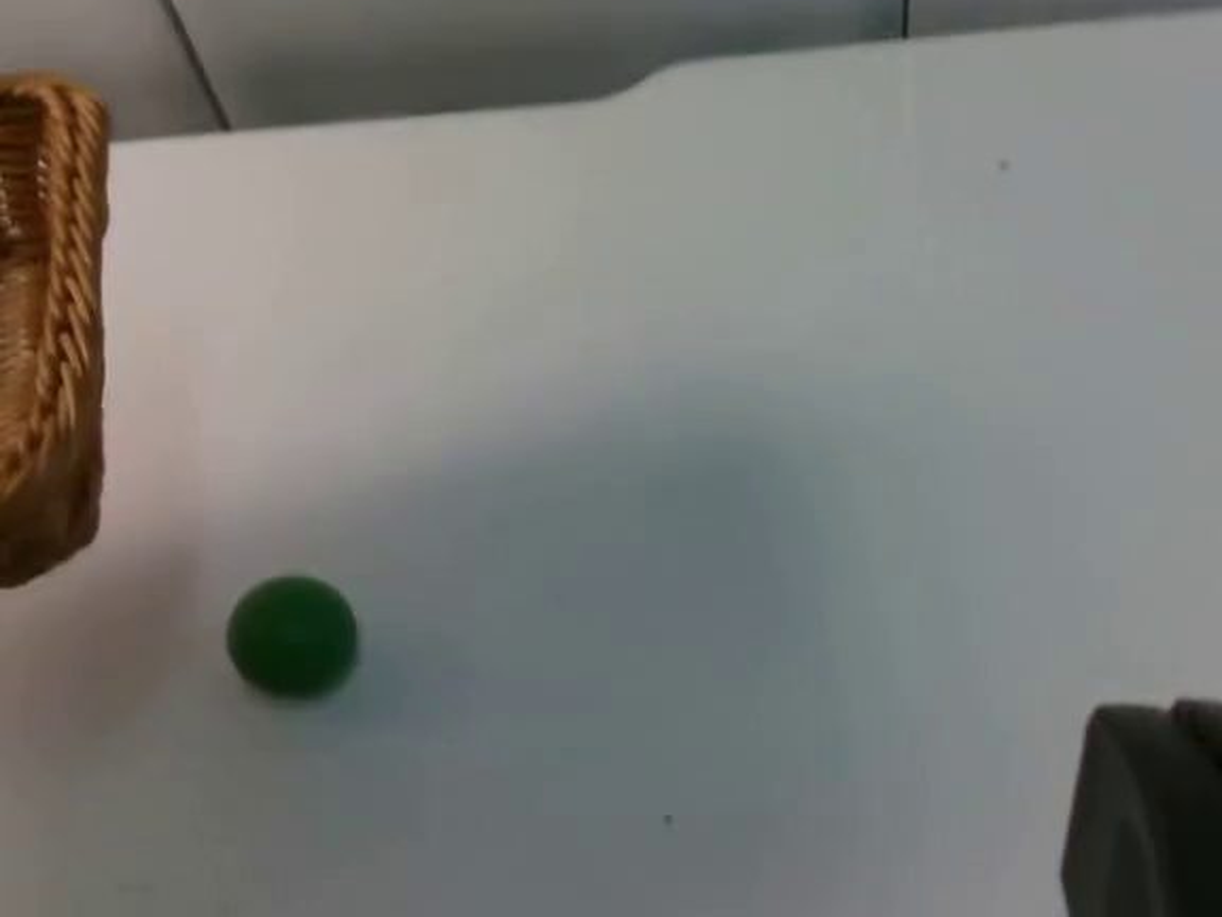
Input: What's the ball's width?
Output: approx. 44 mm
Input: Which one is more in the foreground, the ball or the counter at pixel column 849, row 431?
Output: the ball
